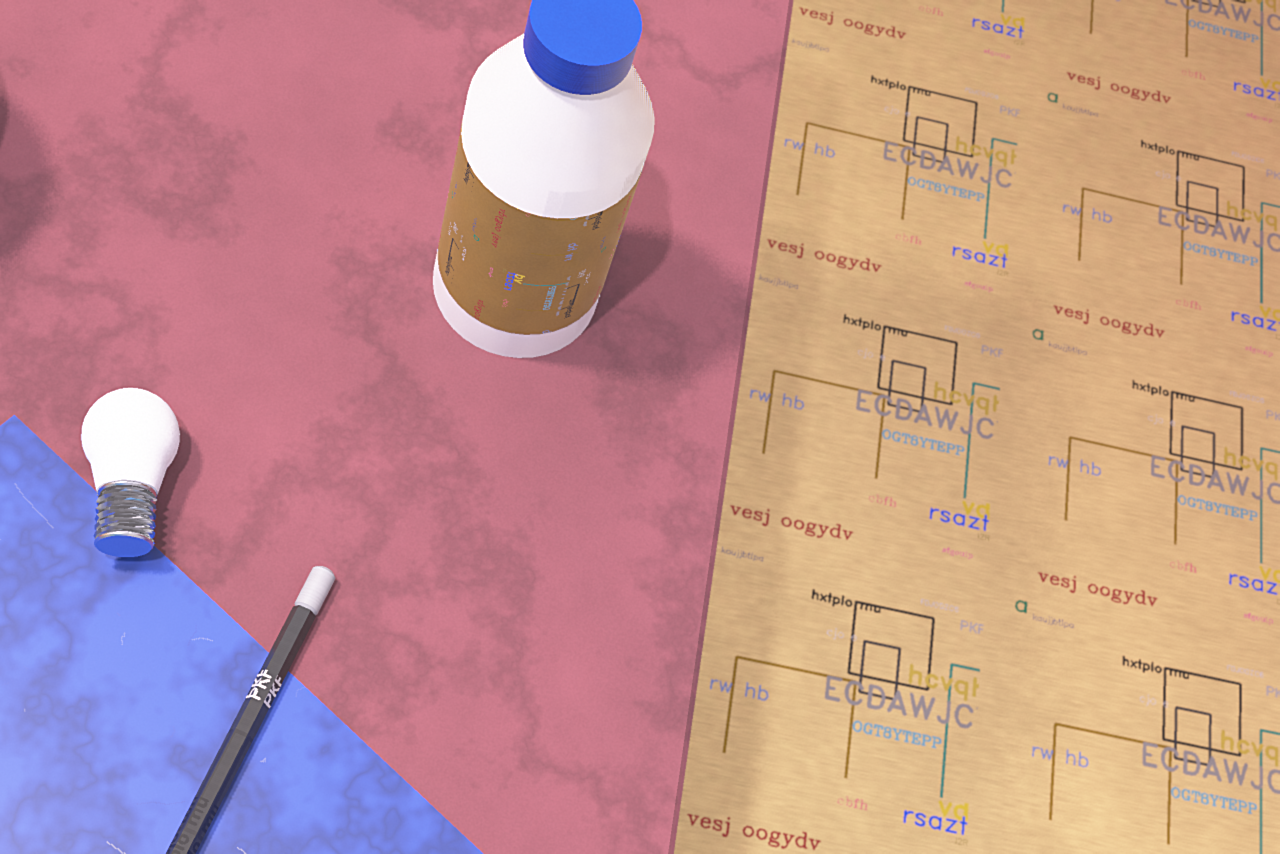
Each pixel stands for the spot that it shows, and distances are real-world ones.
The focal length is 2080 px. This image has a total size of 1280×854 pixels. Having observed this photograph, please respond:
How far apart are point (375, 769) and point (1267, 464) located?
1158mm

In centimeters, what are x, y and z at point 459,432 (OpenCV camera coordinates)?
(-5.5, 0.2, 63.9)

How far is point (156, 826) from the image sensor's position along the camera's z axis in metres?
0.568

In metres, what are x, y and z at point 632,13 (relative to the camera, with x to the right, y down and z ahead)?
(-0.002, -0.109, 0.551)

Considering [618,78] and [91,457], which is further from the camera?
[91,457]

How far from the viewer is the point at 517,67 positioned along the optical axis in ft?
1.839

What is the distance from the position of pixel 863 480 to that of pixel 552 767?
3.118 ft

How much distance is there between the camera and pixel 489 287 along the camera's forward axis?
2.042 feet

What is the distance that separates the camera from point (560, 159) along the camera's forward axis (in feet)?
1.856

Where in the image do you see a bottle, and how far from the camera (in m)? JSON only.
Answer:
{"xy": [544, 178], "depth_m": 0.569}

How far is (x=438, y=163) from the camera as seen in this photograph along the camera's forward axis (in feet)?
2.239

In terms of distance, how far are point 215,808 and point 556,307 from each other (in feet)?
0.585

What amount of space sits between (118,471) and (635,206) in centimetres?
19.7

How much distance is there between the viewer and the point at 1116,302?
164.2 cm

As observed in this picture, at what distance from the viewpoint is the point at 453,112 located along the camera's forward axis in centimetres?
69.3

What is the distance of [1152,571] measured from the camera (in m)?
1.537

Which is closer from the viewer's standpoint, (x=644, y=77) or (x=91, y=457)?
(x=91, y=457)

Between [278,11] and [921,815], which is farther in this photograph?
[921,815]
